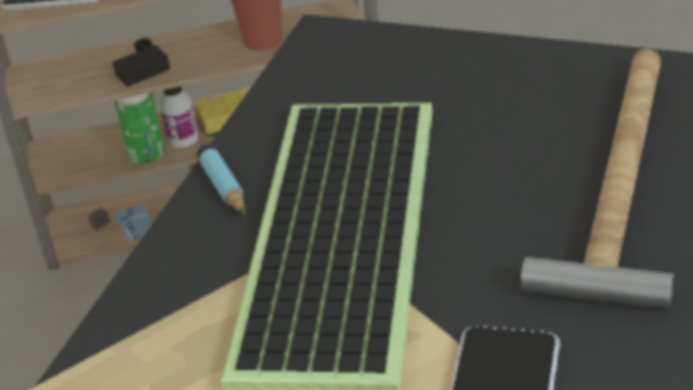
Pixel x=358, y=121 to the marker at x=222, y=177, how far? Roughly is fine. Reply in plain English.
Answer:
approx 5 inches
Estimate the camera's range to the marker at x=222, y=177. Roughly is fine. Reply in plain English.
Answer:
Looks like 45 inches.
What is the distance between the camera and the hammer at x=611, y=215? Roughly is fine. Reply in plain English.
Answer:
41 inches or so.
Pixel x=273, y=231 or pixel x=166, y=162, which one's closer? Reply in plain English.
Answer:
Looks like pixel x=273, y=231.
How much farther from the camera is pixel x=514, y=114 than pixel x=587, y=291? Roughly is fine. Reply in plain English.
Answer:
The gap is 9 inches.
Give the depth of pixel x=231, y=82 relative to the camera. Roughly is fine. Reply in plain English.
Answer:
Depth: 101 inches.
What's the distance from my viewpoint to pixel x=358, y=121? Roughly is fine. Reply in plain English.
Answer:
About 47 inches.
